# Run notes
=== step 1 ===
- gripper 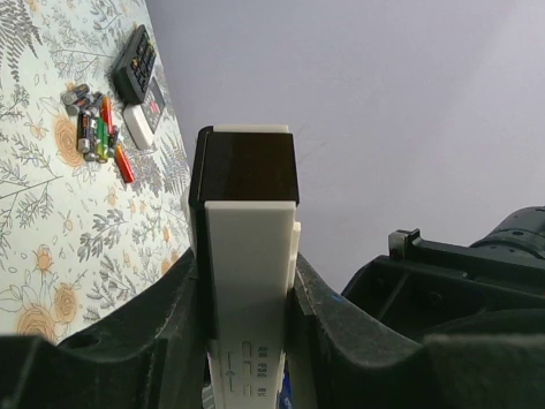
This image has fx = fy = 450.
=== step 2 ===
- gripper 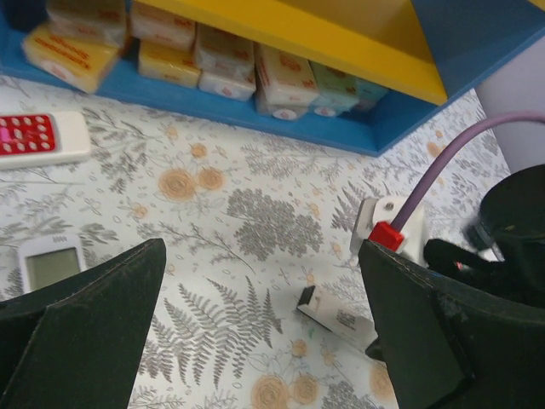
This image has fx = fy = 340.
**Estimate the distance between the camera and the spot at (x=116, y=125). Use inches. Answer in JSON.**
{"result_in": 14.4}

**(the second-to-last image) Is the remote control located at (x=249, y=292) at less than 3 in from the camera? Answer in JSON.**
{"result": false}

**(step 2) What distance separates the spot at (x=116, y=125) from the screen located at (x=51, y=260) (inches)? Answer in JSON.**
{"result_in": 6.5}

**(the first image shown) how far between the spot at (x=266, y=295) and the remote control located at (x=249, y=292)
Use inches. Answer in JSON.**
{"result_in": 0.2}

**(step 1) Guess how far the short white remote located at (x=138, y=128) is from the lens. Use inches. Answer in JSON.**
{"result_in": 20.6}

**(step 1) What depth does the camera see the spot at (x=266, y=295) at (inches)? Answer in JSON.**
{"result_in": 4.4}

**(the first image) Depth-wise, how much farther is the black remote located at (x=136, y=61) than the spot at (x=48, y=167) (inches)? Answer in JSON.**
{"result_in": 7.5}

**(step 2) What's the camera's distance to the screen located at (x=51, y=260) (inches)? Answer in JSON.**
{"result_in": 10.7}

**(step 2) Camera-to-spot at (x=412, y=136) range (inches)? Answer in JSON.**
{"result_in": 24.2}

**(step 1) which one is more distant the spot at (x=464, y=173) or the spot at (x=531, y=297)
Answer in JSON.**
{"result": "spot at (x=464, y=173)"}

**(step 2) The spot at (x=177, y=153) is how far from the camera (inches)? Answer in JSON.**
{"result_in": 15.2}

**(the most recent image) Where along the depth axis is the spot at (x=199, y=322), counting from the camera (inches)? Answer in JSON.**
{"result_in": 12.7}

